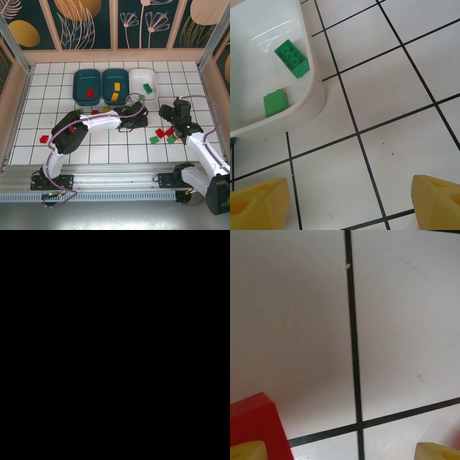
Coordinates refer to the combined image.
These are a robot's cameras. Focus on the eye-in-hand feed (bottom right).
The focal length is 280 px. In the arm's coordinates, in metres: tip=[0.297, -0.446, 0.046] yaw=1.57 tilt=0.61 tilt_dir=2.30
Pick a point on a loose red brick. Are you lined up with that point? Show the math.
Loose red brick: pixel (240, 430)
Spot straight below the gripper: (303, 425)
Offset right in the picture ≈ -0.029 m
Offset up in the picture ≈ 0.008 m
Picture right, in the arm's axes = (cos(yaw), sin(yaw)) = (cos(1.57), sin(1.57)) = (0.001, 1.000)
Picture up, in the arm's axes = (-sin(yaw), cos(yaw)) = (-1.000, 0.001)
Move = offset right × picture right + offset up × picture up = -0.029 × (0.001, 1.000) + 0.008 × (-1.000, 0.001) = (-0.008, -0.029) m
New position = tip + move = (0.297, -0.446) + (-0.008, -0.029) = (0.289, -0.475) m
Distance to move = √((-0.008)² + (-0.029)²) = 0.030 m
Lined up (within 0.02 m)? 0.030 ≥ 0.02, so no
